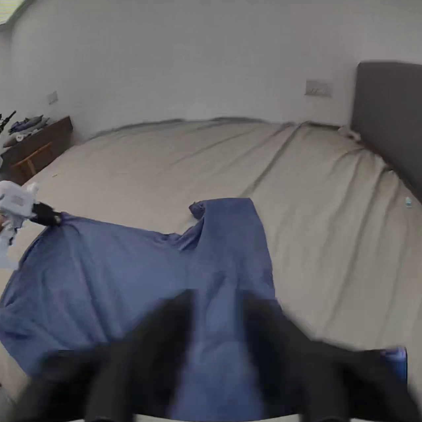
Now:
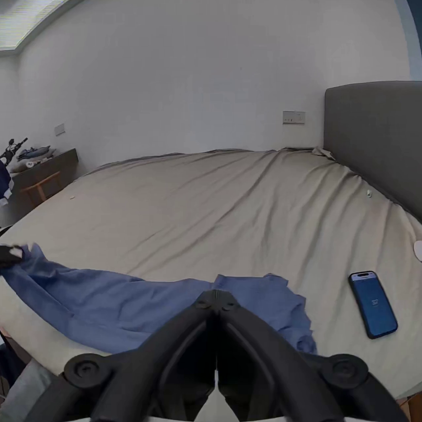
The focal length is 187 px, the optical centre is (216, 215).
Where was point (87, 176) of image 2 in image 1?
[77, 148]
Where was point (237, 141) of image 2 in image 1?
[249, 109]
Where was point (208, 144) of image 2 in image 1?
[215, 111]
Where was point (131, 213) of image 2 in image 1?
[101, 205]
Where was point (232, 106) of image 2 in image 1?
[245, 68]
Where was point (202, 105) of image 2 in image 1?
[209, 65]
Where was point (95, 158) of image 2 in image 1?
[90, 125]
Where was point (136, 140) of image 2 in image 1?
[132, 105]
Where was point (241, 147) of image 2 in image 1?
[253, 116]
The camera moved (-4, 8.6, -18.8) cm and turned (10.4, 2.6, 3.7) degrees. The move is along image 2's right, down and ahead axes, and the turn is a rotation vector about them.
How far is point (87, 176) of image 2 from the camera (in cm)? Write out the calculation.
Same point in image 1: (77, 148)
Lens distortion: too large to triangulate
Depth by eye ≈ 127.1 cm
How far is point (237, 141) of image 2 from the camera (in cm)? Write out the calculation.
Same point in image 1: (249, 109)
Lens distortion: too large to triangulate
Depth by eye ≈ 137.1 cm
